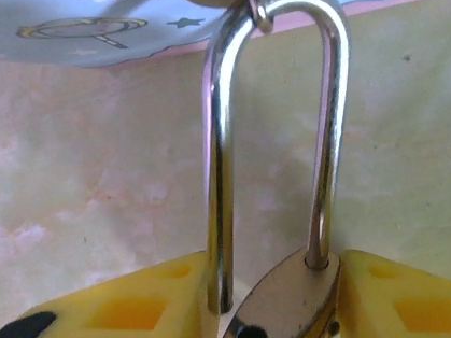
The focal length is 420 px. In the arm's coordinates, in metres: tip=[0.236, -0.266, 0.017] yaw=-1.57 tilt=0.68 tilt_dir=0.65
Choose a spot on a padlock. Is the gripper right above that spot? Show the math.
Padlock: pixel (280, 324)
Going straight down, the gripper lands at: (289, 239)
Offset right in the image ≈ 0.011 m (measured parallel to the ground, though from here the point appears left of the landing spot)
Offset up in the image ≈ -0.007 m
Image right, in the arm's axes = (cos(yaw), sin(yaw)) = (cos(-1.57), sin(-1.57)) = (0.001, -1.000)
Image up, in the arm's axes = (-sin(yaw), cos(yaw)) = (1.000, 0.001)
Move = offset right · image right + offset up · image up = 0.011 · (0.001, -1.000) + (-0.007) · (1.000, 0.001) = (-0.007, -0.011) m
Goal = tip + move = (0.236, -0.266) + (-0.007, -0.011) = (0.229, -0.277) m
Length of the move = √((-0.007)² + (-0.011)²) = 0.013 m
Lined up (within 0.02 m)? 0.013 < 0.02, so yes
